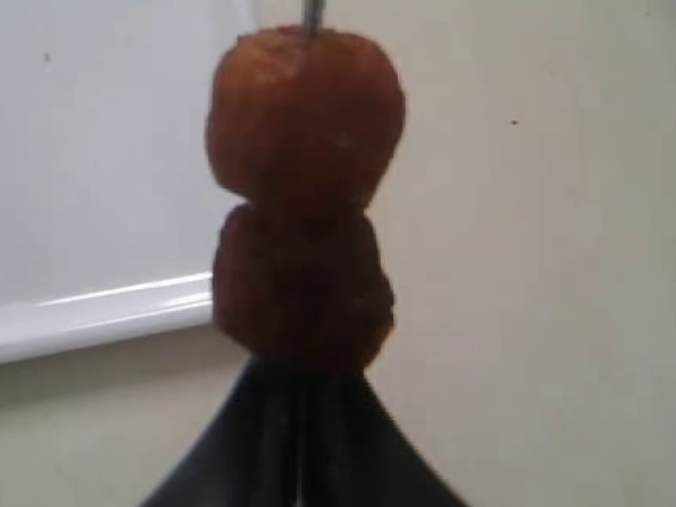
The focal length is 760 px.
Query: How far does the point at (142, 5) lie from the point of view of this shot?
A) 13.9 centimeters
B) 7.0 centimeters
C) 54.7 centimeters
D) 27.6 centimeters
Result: D
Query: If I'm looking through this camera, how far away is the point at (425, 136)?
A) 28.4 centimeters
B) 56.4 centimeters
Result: A
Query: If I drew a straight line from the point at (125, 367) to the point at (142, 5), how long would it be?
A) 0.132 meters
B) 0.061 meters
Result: A
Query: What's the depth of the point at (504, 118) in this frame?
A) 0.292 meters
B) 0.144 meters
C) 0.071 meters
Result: A
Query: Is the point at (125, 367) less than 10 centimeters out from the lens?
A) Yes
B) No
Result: B
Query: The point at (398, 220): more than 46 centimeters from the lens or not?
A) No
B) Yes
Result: A
